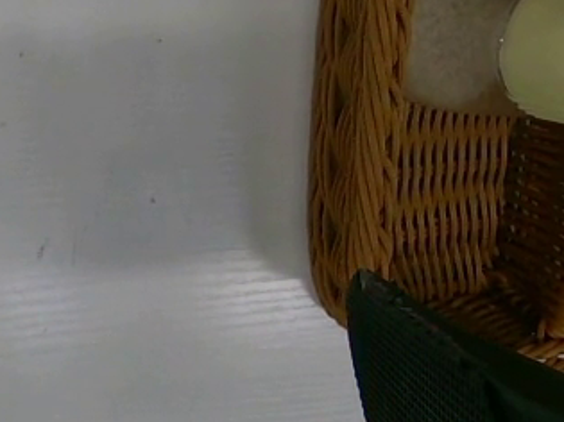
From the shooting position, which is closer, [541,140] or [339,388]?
[541,140]

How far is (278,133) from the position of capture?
0.305 m

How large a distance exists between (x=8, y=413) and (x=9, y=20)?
0.554 ft

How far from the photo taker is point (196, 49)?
28.0 centimetres

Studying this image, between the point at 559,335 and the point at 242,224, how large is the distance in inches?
5.56

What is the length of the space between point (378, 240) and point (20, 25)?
15.5 cm

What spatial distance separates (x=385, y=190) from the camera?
26.3 cm

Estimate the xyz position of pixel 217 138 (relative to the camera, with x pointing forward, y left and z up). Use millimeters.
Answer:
(294, 27, 30)

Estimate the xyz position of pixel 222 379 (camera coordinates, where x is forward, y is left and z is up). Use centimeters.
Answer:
(33.2, 2.8, -8.0)

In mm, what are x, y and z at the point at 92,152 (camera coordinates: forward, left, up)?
(275, 76, 23)

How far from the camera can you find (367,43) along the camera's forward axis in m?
0.248

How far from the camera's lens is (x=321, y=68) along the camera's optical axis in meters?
0.296

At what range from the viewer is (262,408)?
1.135ft

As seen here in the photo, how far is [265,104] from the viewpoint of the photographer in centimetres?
29.8

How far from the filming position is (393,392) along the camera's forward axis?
0.393ft

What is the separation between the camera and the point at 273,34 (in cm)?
29.1

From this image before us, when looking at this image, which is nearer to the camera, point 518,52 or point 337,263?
point 518,52

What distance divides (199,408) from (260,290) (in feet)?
0.212

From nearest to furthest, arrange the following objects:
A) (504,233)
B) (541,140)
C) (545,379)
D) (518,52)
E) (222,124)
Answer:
1. (545,379)
2. (518,52)
3. (222,124)
4. (541,140)
5. (504,233)

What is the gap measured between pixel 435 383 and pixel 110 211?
207mm

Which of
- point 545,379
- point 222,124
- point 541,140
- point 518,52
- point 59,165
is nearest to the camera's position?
point 545,379

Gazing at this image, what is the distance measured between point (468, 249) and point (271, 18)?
0.149m

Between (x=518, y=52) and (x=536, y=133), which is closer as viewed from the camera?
(x=518, y=52)
